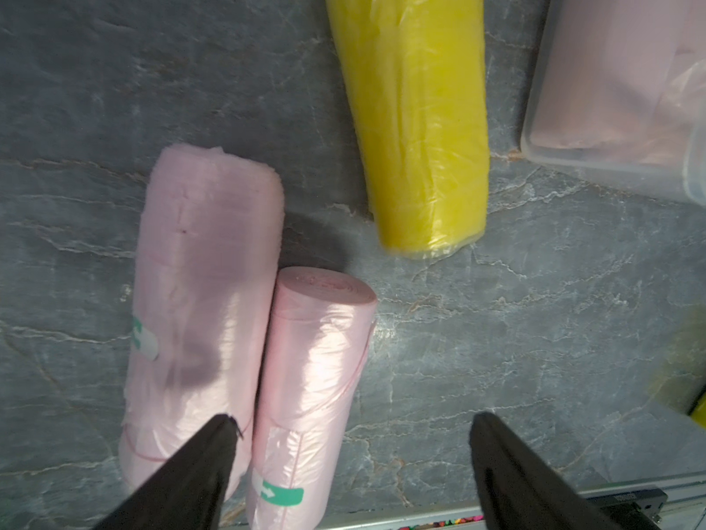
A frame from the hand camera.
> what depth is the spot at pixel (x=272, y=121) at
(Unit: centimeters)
About 13.1 cm
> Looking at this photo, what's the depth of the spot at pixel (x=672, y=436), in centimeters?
About 37.2 cm
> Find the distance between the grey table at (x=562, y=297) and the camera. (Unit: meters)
About 0.229 m
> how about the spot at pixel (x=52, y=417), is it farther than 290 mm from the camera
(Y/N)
N
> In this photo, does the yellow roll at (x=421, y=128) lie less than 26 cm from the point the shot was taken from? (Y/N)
Y
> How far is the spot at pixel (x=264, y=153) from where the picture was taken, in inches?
About 5.3 in
